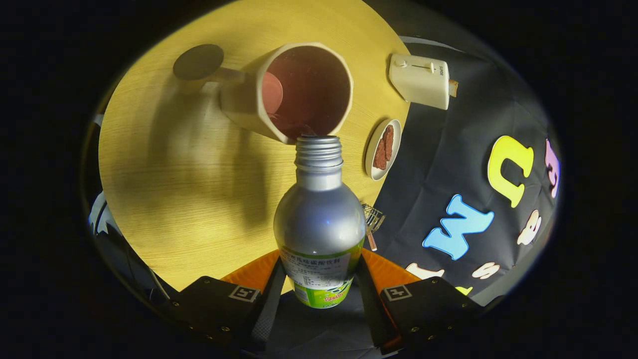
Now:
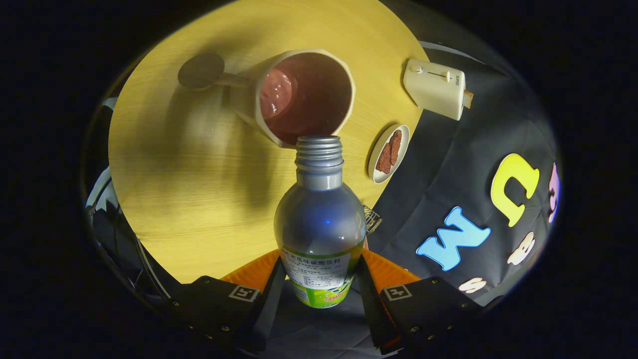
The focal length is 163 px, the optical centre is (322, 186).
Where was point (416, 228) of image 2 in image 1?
[419, 220]
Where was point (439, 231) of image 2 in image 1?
[443, 221]
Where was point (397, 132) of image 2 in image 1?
[389, 128]
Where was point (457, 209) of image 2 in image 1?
[457, 197]
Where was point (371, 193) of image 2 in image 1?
[370, 191]
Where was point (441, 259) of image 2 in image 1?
[449, 248]
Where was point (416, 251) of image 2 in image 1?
[423, 244]
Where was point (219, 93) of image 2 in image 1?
[211, 97]
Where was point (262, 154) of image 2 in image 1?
[259, 160]
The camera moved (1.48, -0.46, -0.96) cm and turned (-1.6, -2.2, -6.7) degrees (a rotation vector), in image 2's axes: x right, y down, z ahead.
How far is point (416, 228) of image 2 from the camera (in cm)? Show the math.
Match in image 1: (419, 220)
Lens distortion: too large to triangulate
Depth ≈ 65.4 cm
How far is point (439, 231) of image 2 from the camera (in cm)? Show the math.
Match in image 1: (443, 221)
Lens distortion: too large to triangulate
Depth ≈ 58.1 cm
